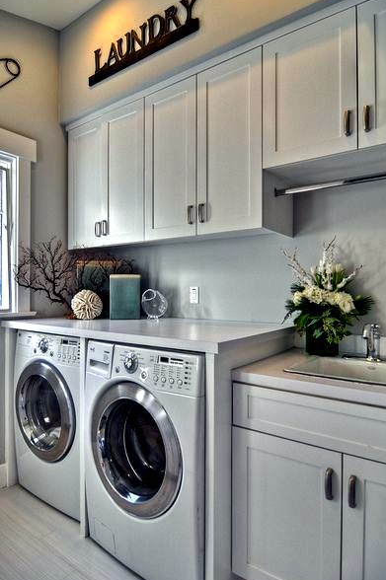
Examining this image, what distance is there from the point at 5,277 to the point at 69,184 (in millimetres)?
808

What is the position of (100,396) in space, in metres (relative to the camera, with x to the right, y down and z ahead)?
(-0.43, 0.50, 1.71)

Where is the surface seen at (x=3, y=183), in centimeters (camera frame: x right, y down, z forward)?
(-124, -69, 238)

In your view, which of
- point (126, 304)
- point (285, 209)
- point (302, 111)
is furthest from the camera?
point (126, 304)

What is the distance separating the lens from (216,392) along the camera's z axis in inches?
53.5

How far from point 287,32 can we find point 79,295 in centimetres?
181

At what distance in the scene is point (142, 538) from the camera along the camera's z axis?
60.0 inches

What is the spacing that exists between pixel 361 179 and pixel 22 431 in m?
2.30

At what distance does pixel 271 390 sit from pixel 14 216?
6.53 feet

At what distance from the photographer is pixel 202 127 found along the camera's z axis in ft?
6.27

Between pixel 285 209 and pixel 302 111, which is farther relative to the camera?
pixel 285 209

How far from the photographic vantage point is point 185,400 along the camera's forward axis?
54.4 inches

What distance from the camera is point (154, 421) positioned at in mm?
1552

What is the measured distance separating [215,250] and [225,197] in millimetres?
482

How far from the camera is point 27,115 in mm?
2457

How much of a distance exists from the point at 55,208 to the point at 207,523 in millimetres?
2197

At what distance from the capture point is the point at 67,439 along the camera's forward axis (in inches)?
74.9

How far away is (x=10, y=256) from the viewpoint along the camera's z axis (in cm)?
239

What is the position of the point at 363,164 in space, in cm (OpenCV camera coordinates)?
(77, -57, 164)

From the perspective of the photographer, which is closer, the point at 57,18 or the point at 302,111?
the point at 302,111

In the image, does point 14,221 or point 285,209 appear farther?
point 14,221

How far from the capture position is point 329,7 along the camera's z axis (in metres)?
1.50

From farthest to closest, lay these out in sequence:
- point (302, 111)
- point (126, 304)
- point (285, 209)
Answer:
point (126, 304) → point (285, 209) → point (302, 111)
